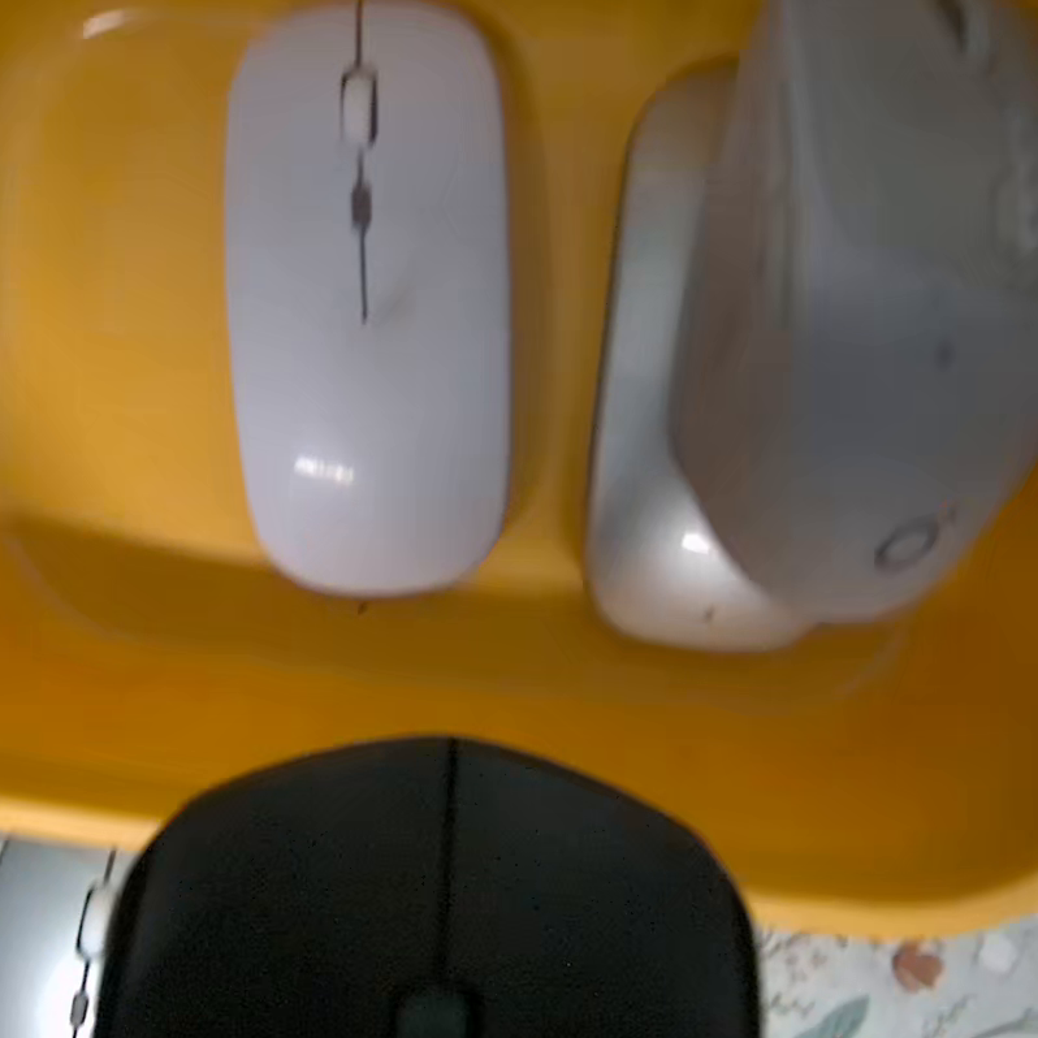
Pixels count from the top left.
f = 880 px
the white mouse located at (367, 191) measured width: 5.5 cm
